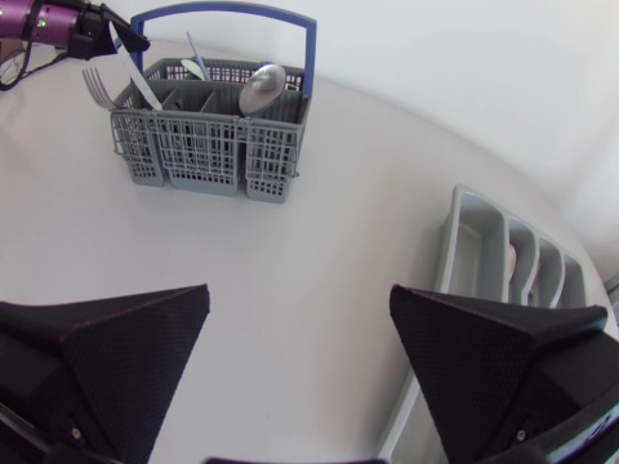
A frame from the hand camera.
Input: When you look at this photo, can you tell me which of the two, the point at (333, 357) or the point at (399, 423), is positioned farther away from the camera that took it?
Output: the point at (333, 357)
Input: Am I right that the point at (507, 99) is closer to the camera than the point at (232, 163), or not? (Y/N)
Output: N
Input: Is the point at (141, 196) more remote from the camera than the point at (311, 44)? (Y/N)
Output: Y
Input: Work out how far the point at (295, 183) is from the camera's viewpoint. I need it in centimetres. A rough figure will do.
Output: 39 cm
Input: How far do you reckon the point at (399, 423) is from the point at (232, 163)? I need it in centimetres. A rough figure will do.
Output: 30 cm
Input: How far would I have to move to get from the point at (333, 357) to the point at (311, 44) in a straight line? I need it in centimetres. A rough figure will do.
Output: 32 cm
